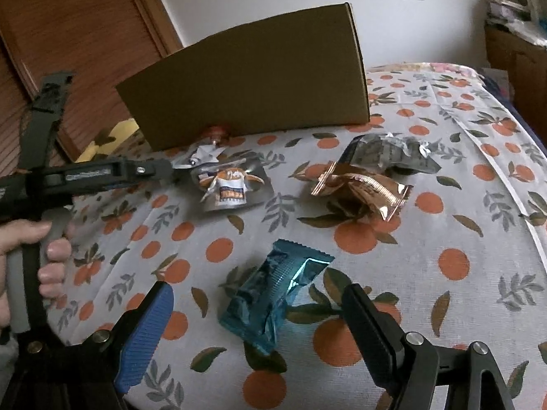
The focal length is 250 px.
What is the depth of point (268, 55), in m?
0.204
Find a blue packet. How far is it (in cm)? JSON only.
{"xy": [255, 313], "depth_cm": 11.9}
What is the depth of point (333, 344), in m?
0.106
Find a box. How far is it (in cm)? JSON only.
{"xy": [290, 71], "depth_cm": 21.1}
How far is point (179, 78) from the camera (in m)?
0.247
